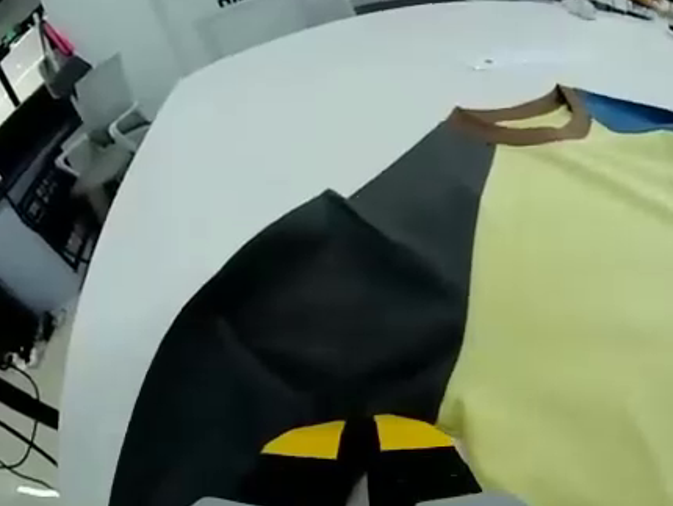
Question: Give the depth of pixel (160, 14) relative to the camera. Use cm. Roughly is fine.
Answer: 154 centimetres.

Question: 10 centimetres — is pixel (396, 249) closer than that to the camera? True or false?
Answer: False.

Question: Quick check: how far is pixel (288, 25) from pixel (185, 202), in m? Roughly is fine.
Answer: 0.82 metres.

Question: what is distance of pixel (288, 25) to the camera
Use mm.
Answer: 801 millimetres.

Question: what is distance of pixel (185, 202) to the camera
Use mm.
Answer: 269 millimetres.

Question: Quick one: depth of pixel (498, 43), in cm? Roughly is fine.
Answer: 40 centimetres.

